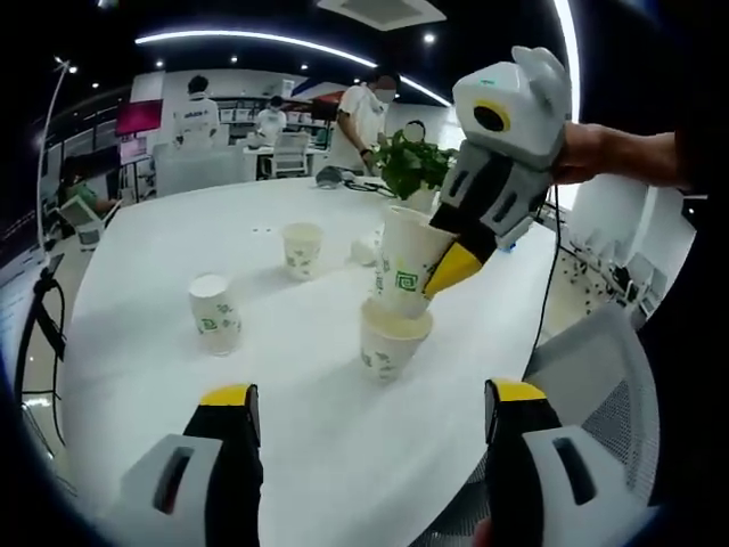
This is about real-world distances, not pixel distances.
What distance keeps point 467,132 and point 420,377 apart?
0.273 m

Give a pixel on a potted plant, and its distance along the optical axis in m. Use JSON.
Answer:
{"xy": [410, 165], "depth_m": 0.746}

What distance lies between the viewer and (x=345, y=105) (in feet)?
4.372

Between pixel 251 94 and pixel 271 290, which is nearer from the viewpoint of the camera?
pixel 271 290

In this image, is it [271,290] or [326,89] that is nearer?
[271,290]

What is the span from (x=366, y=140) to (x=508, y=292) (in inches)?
54.99

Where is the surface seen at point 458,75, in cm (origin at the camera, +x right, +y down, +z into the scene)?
(183.8, -417.7, 352.8)

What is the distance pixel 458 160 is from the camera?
0.583 ft

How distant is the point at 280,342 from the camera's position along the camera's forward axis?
0.950 ft

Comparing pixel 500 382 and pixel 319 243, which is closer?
pixel 500 382

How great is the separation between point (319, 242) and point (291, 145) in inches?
114.86

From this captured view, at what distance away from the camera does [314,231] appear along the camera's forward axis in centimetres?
39.7

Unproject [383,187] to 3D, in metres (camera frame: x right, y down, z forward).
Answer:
(0.063, -0.451, 1.196)

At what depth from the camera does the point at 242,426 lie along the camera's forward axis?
66 millimetres

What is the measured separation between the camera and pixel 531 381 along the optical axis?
315 millimetres

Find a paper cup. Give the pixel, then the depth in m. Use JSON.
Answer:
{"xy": [404, 268], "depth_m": 0.186}

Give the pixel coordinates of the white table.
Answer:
(170, 375)

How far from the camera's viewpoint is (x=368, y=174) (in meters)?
1.511

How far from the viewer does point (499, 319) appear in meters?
0.412

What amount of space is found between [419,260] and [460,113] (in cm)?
11.4
